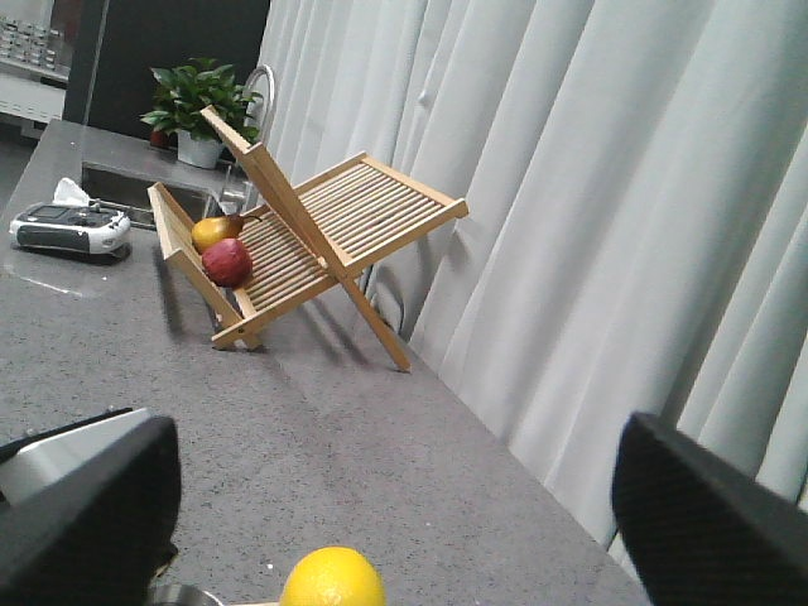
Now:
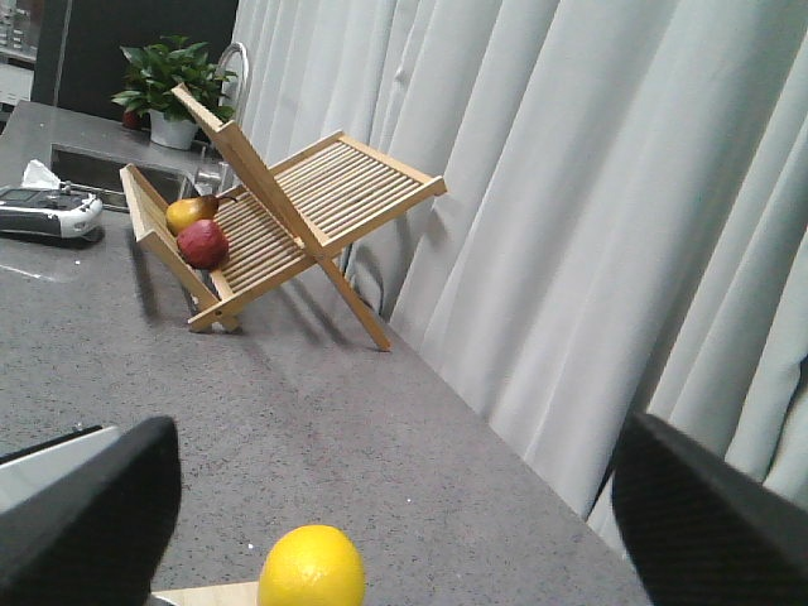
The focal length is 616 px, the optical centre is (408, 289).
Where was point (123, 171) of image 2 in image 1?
[151, 189]
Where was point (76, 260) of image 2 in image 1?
[104, 276]
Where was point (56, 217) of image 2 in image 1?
[85, 234]
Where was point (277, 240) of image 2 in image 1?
[299, 259]
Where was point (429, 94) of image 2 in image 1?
[453, 118]
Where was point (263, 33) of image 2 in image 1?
[289, 56]
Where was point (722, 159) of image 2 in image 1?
[748, 187]
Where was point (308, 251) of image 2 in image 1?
[331, 271]
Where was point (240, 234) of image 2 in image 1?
[264, 252]
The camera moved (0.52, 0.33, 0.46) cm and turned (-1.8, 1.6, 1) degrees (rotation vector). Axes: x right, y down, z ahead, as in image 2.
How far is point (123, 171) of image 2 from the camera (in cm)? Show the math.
In image 1: (151, 189)
Lens distortion: small
Without the rotation = (151, 189) rotated by (1.8, -1.6, -1) degrees = (127, 172)
Disparity in x = 127 - 123 = 4 px, too small to triangulate
Depth ≈ 105.8 cm
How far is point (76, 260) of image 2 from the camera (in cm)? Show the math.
In image 1: (104, 276)
Lens distortion: small
Without the rotation = (104, 276) rotated by (1.8, -1.6, -1) degrees = (82, 262)
Disparity in x = 82 - 76 = 6 px, too small to triangulate
Depth ≈ 92.3 cm
